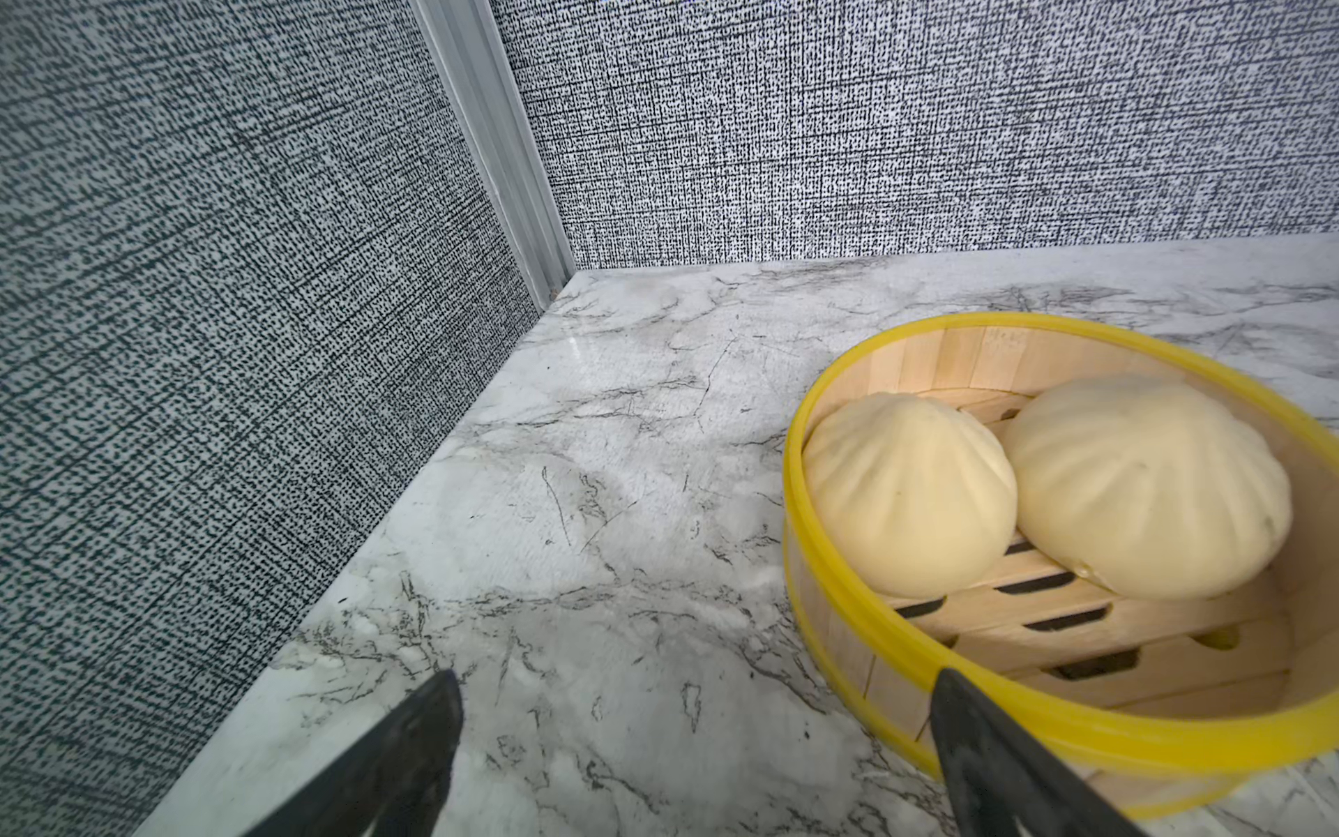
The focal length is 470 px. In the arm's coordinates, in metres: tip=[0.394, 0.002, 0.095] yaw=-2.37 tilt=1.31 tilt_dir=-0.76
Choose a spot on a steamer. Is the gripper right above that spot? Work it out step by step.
Steamer: pixel (796, 472)
Where the gripper would land: (725, 797)
Error right in the image ≈ 0.034 m
Error up in the image ≈ 0.067 m
Image right, in the arm's axes = (cos(yaw), sin(yaw)) = (cos(-2.37), sin(-2.37)) = (-0.717, -0.697)
Image up, in the arm's axes = (-sin(yaw), cos(yaw)) = (0.697, -0.717)
Move = error right × image right + error up × image up = 0.034 × (-0.717, -0.697) + 0.067 × (0.697, -0.717) = (0.022, -0.072) m
Target = tip + move = (0.394, 0.002) + (0.022, -0.072) = (0.416, -0.070) m
Distance to move = √(0.022² + (-0.072)²) = 0.075 m
Lined up (within 0.02 m)? 0.075 ≥ 0.02, so no
